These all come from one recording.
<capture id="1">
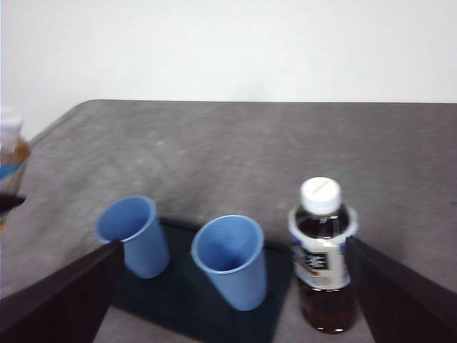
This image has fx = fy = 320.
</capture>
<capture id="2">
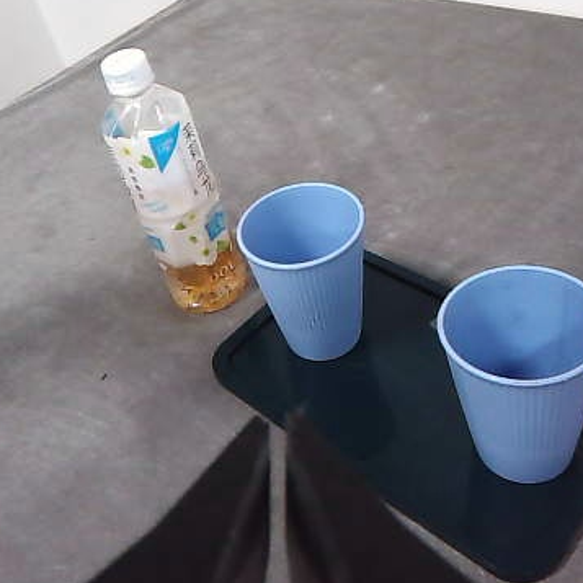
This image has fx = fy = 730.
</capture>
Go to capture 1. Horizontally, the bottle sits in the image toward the right.
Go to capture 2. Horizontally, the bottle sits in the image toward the left.
